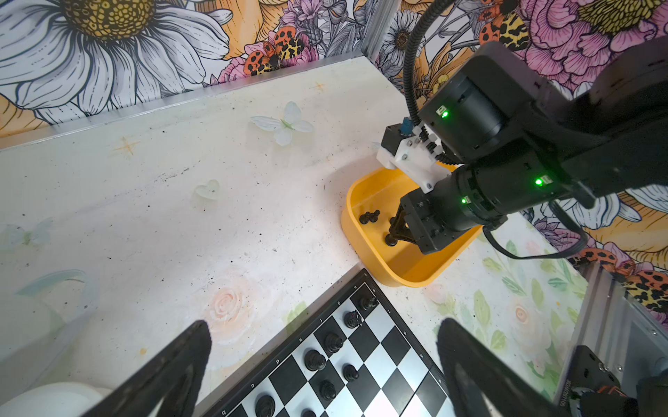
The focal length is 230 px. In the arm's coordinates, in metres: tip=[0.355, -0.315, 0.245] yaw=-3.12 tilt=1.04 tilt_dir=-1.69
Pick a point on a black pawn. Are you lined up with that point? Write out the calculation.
Black pawn: pixel (314, 361)
Spot straight below the gripper: (278, 350)
Offset right in the picture ≈ 0.041 m
Offset up in the picture ≈ -0.011 m
Picture right, in the arm's axes = (cos(yaw), sin(yaw)) = (cos(-3.12), sin(-3.12)) = (-1.000, -0.022)
Picture up, in the arm's axes = (-sin(yaw), cos(yaw)) = (0.022, -1.000)
Move = offset right × picture right + offset up × picture up = 0.041 × (-1.000, -0.022) + (-0.011) × (0.022, -1.000) = (-0.041, 0.010) m
Target = tip + move = (0.355, -0.315) + (-0.041, 0.010) = (0.314, -0.305) m
Distance to move = √((-0.041)² + 0.010²) = 0.042 m
Lined up (within 0.02 m)? 0.042 ≥ 0.02, so no
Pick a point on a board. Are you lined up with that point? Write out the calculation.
Board: pixel (397, 387)
Spot straight below the gripper: (278, 350)
Offset right in the picture ≈ 0.147 m
Offset up in the picture ≈ -0.036 m
Picture right, in the arm's axes = (cos(yaw), sin(yaw)) = (cos(-3.12), sin(-3.12)) = (-1.000, -0.022)
Picture up, in the arm's axes = (-sin(yaw), cos(yaw)) = (0.022, -1.000)
Move = offset right × picture right + offset up × picture up = 0.147 × (-1.000, -0.022) + (-0.036) × (0.022, -1.000) = (-0.148, 0.033) m
Target = tip + move = (0.355, -0.315) + (-0.148, 0.033) = (0.207, -0.282) m
Distance to move = √((-0.148)² + 0.033²) = 0.152 m
Lined up (within 0.02 m)? 0.152 ≥ 0.02, so no
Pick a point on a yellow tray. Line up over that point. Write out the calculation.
Yellow tray: pixel (388, 187)
Spot straight below the gripper: (278, 350)
Offset right in the picture ≈ 0.180 m
Offset up in the picture ≈ 0.246 m
Picture right, in the arm's axes = (cos(yaw), sin(yaw)) = (cos(-3.12), sin(-3.12)) = (-1.000, -0.022)
Picture up, in the arm's axes = (-sin(yaw), cos(yaw)) = (0.022, -1.000)
Move = offset right × picture right + offset up × picture up = 0.180 × (-1.000, -0.022) + 0.246 × (0.022, -1.000) = (-0.175, -0.250) m
Target = tip + move = (0.355, -0.315) + (-0.175, -0.250) = (0.180, -0.565) m
Distance to move = √((-0.175)² + (-0.250)²) = 0.305 m
Already lined up (within 0.02 m)? 0.305 ≥ 0.02, so no
